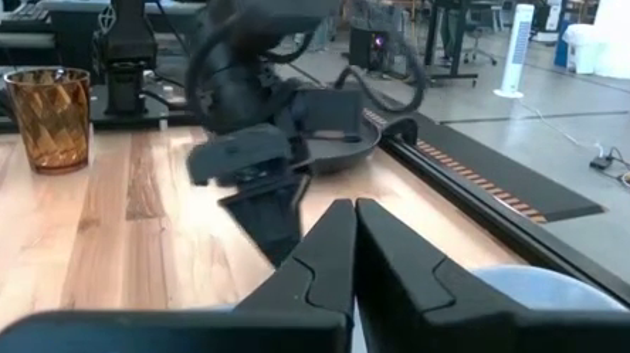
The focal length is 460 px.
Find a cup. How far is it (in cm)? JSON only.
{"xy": [50, 90], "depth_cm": 50.6}
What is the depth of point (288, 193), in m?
0.315
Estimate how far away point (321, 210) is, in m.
0.502
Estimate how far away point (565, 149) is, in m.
3.172
